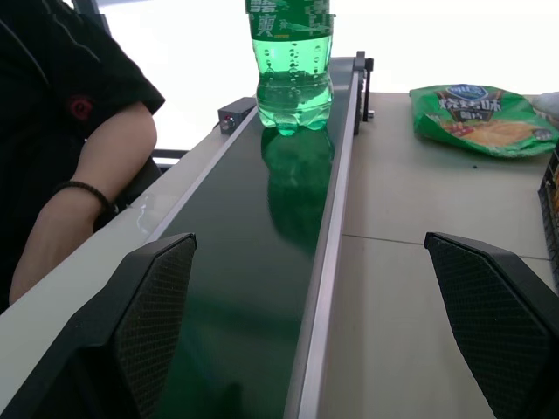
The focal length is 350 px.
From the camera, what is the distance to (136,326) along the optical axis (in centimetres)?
6.3

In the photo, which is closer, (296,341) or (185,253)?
(185,253)

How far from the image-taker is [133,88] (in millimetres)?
531

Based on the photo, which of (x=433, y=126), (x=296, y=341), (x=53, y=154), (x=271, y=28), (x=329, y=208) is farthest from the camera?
(x=53, y=154)

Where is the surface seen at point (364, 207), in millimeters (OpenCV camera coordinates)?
(75, -4, 305)

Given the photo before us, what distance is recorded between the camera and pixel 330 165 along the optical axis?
0.732ft

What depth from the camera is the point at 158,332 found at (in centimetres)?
7.3

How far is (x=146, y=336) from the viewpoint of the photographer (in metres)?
0.067

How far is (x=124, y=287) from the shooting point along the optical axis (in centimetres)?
6.6

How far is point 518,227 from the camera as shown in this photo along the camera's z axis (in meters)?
0.264

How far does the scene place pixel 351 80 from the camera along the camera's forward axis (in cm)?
39.7

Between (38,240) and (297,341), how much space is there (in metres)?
0.377

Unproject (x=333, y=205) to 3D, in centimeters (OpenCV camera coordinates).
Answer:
(2.8, -0.3, 18.4)

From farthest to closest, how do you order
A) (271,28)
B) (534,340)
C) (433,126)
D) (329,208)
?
(433,126)
(271,28)
(329,208)
(534,340)

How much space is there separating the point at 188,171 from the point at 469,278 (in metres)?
0.354

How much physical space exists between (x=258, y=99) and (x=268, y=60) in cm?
3.5

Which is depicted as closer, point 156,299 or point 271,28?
point 156,299

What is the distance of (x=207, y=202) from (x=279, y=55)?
12.7 cm

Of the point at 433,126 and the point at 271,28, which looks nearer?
the point at 271,28

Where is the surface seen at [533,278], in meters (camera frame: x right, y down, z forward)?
(0.050, 0.013, 0.068)

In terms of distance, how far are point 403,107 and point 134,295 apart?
49.0 centimetres

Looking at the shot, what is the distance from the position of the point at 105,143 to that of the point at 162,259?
47.4 centimetres

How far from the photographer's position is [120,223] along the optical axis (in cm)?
32.2
